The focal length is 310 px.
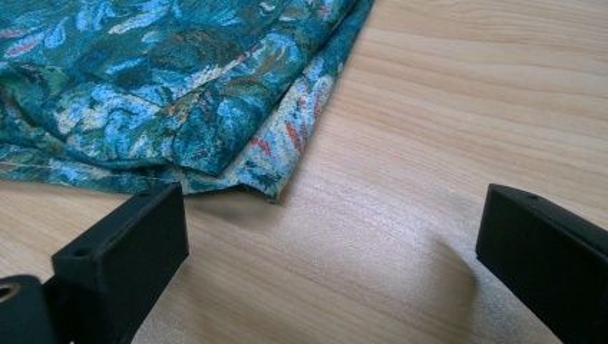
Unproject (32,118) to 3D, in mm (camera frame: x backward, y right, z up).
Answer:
(-110, -96, 19)

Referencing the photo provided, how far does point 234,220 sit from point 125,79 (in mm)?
80

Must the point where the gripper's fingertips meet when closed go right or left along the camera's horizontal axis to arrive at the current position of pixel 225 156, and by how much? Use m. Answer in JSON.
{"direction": "left", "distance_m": 0.034}

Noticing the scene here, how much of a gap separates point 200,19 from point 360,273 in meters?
0.138

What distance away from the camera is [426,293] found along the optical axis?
0.095 meters

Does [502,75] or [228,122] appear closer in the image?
[228,122]

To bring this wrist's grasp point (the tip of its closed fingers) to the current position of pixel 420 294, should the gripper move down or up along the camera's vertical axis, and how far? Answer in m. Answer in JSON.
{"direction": "down", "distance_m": 0.031}

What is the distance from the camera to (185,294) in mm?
93

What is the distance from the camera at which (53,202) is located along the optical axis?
0.354 ft

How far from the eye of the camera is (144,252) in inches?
2.63

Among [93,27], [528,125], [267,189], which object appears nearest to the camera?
[267,189]

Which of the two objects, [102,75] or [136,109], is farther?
[102,75]

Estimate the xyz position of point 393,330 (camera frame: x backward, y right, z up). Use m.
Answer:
(-0.089, 0.026, -0.046)

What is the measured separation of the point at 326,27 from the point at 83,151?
0.349 feet

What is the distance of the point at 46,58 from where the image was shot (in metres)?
0.140

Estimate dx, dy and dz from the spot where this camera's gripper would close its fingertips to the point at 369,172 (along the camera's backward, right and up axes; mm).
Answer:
(-4, 16, 6)

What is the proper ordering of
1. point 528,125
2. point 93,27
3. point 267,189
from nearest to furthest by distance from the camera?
1. point 267,189
2. point 528,125
3. point 93,27

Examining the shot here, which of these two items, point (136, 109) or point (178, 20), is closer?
point (136, 109)

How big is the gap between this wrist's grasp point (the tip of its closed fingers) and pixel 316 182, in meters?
0.005

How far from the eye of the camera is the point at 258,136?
11.1 centimetres

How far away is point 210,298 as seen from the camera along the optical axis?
0.093 metres

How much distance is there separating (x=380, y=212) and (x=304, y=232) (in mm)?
27

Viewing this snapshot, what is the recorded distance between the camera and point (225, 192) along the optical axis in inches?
4.37

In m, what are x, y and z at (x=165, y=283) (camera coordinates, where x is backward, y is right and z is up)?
(-0.073, -0.032, -0.026)

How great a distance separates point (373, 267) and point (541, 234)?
47 millimetres

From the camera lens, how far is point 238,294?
0.308ft

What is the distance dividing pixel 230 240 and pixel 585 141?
0.473ft
